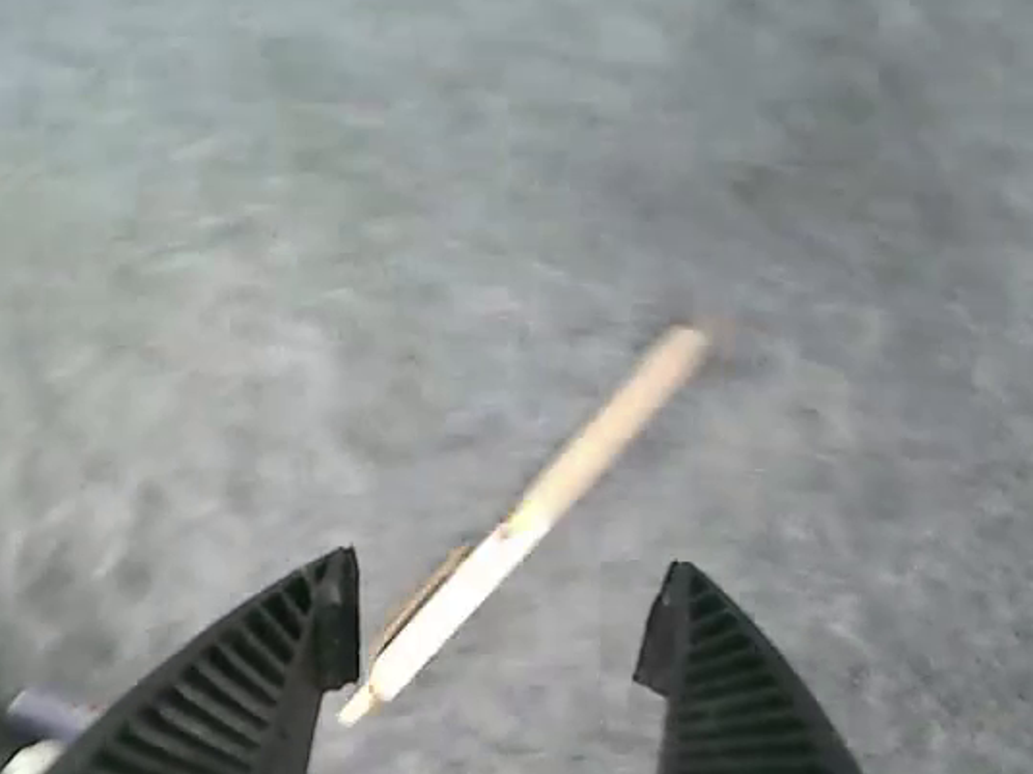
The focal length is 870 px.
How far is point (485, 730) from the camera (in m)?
0.238
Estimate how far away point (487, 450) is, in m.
0.238
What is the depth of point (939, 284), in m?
0.219
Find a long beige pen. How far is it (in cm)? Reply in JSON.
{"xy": [543, 497], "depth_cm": 23.5}
